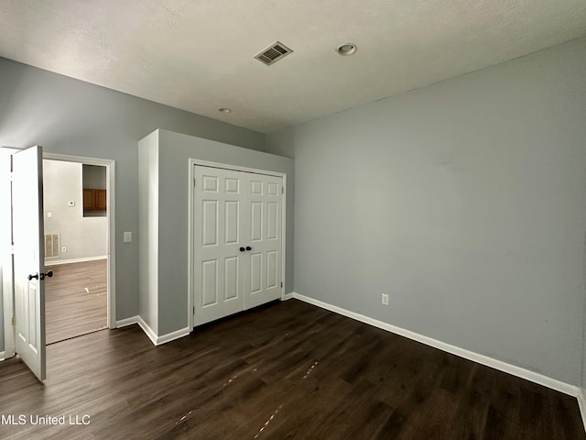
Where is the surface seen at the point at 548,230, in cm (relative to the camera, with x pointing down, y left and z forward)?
(9, -220, 211)

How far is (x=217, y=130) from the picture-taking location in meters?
3.93

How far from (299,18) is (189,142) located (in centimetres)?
176

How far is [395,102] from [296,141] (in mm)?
1619

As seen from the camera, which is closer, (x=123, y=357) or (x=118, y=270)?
(x=123, y=357)

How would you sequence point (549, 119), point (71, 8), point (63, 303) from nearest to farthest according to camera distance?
point (71, 8) → point (549, 119) → point (63, 303)

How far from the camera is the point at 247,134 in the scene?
14.3 feet

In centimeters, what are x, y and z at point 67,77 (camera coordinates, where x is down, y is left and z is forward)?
(-155, 246, 267)

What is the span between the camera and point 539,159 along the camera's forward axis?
2137 mm

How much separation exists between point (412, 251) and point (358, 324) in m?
1.19

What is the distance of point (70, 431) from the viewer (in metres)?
1.63

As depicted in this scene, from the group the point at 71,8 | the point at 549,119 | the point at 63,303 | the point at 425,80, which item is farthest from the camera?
the point at 63,303

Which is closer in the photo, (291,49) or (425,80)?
(291,49)

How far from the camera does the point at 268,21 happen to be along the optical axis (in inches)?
72.8

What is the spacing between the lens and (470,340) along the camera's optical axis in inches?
98.0

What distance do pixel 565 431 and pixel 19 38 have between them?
512 cm

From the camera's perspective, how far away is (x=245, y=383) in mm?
2113

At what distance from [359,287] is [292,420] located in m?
1.90

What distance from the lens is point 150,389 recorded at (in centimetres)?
203

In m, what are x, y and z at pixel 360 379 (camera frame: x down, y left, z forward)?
(1.42, -0.60, 2.18)

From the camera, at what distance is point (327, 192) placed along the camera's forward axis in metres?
3.68

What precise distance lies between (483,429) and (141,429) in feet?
7.68

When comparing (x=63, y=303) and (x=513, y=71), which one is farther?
(x=63, y=303)
